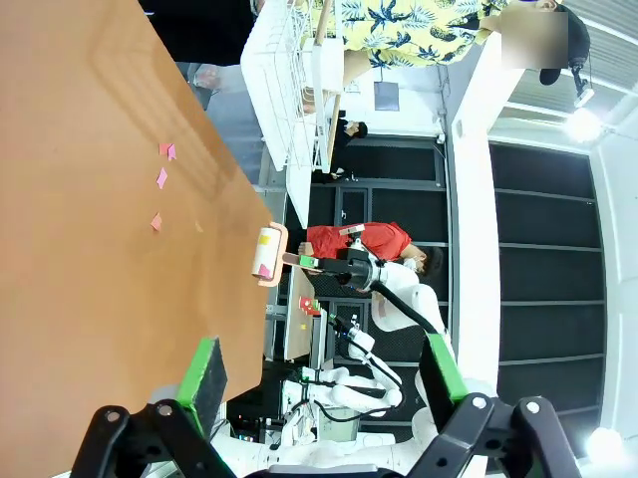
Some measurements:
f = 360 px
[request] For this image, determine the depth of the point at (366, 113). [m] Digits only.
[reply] 3.61
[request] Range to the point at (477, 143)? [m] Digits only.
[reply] 3.38
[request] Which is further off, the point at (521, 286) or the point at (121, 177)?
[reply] point at (521, 286)
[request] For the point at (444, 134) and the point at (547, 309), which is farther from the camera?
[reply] point at (444, 134)
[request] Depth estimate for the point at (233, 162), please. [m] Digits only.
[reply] 0.84
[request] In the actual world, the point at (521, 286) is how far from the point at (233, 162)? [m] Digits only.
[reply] 3.16
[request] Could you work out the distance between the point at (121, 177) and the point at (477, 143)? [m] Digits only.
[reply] 3.64
